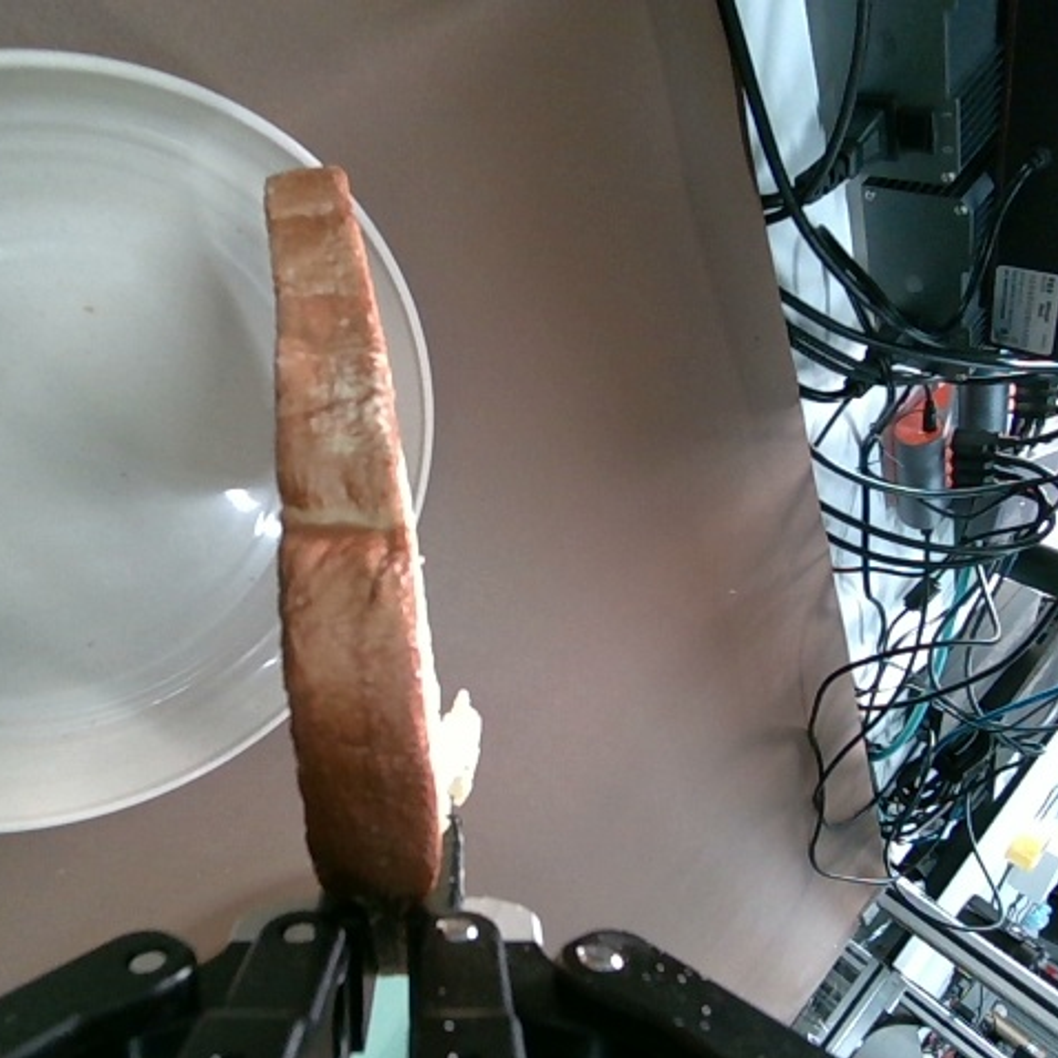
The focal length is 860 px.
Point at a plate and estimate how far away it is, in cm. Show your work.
Position in the image: (9, 496)
Endpoints: (25, 52), (25, 826)
Size in the image = 826 - 52 = 774 px
Actual size ≈ 19.3 cm
Distance = focal length * actual size / size in the image = 860 * 19.3 / 774 = 21.4 cm
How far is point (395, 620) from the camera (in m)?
0.11
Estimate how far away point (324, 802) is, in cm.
11.6
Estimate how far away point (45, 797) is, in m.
0.24
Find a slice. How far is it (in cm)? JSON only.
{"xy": [359, 665], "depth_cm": 11.0}
